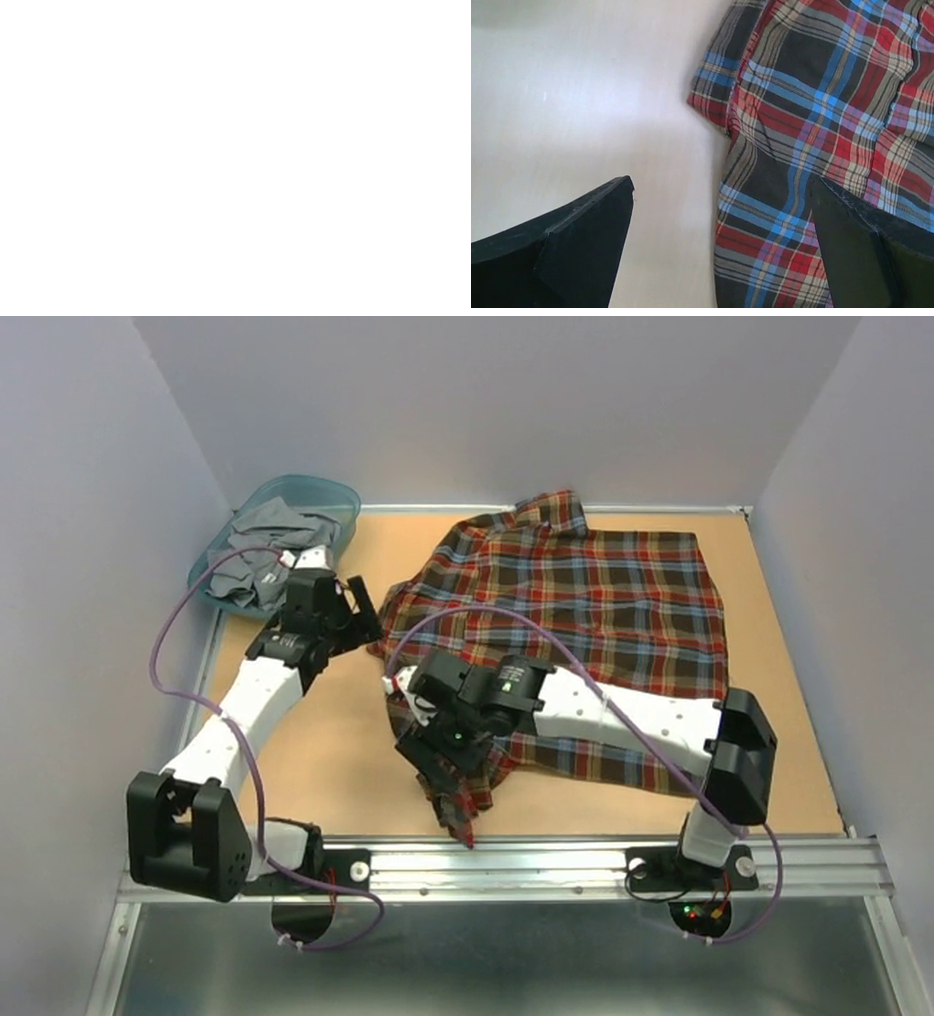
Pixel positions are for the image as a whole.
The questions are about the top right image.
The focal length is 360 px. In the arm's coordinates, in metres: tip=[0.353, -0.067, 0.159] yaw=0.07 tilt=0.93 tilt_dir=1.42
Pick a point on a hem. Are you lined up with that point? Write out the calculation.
Hem: at (760, 287)
Going straight down, the gripper lands at: (677, 166)
Offset right in the picture ≈ 0.071 m
Offset up in the picture ≈ -0.107 m
Picture right, in the arm's axes = (cos(yaw), sin(yaw)) = (cos(0.07), sin(0.07)) = (0.998, 0.070)
Picture up, in the arm's axes = (-sin(yaw), cos(yaw)) = (-0.070, 0.998)
Move = offset right * picture right + offset up * picture up = 0.071 * (0.998, 0.070) + (-0.107) * (-0.070, 0.998) = (0.078, -0.102) m
Goal = tip + move = (0.353, -0.067) + (0.078, -0.102) = (0.431, -0.169) m
Length of the move = sqrt(0.078^2 + (-0.102)^2) = 0.128 m
Lined up (within 0.02 m)? 0.128 >= 0.02, so no
